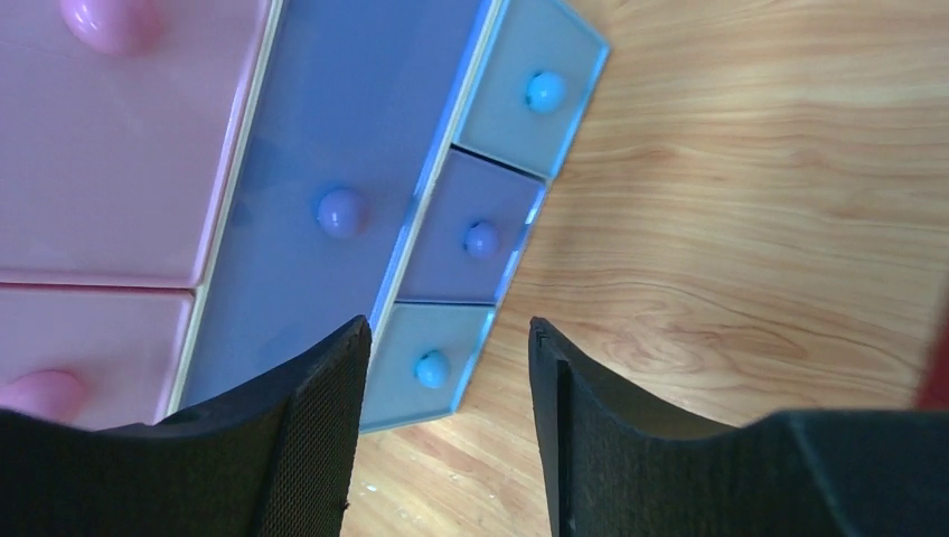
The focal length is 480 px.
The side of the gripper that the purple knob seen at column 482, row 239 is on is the right.
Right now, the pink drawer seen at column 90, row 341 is 4in from the gripper tips.
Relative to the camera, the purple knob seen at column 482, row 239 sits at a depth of 9in.
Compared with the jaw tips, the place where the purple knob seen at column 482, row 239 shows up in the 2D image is higher.
